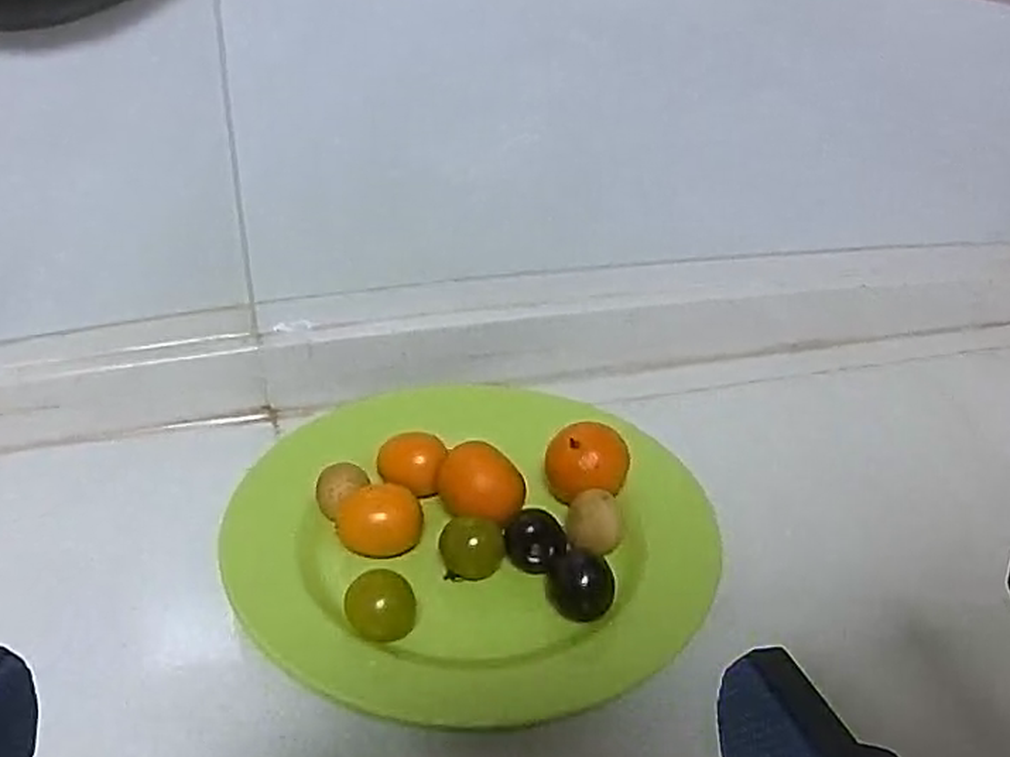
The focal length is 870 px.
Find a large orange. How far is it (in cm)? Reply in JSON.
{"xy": [476, 482], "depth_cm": 37.3}
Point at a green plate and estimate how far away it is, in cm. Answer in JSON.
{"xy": [485, 654], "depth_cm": 33.1}
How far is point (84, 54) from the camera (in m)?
0.381
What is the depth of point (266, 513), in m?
0.393
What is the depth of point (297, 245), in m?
0.455
